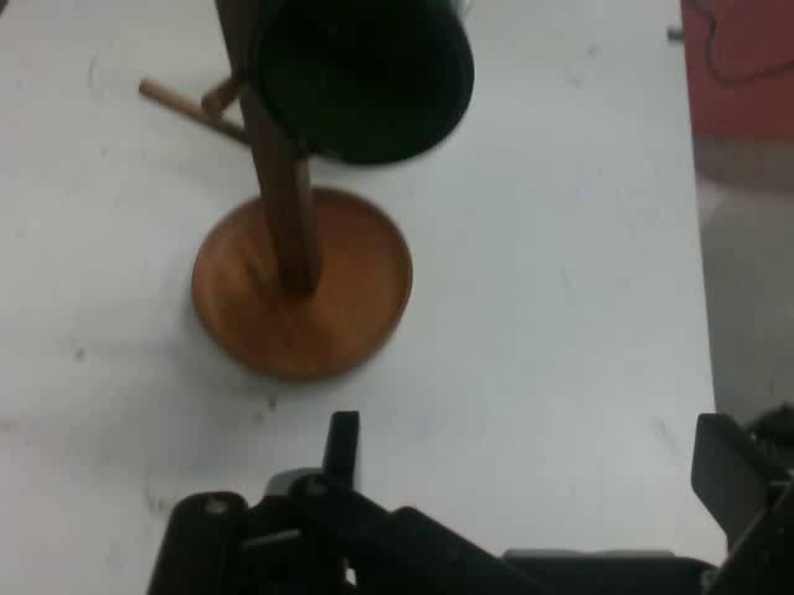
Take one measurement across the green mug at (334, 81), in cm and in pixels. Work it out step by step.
Real size ≈ 8.9 cm
Endpoints: (251, 81), (473, 81)
Size in the image = 473 - 251 = 222 px
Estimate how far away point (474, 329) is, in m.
0.51
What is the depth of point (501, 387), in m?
0.49
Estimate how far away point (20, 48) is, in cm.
66.2
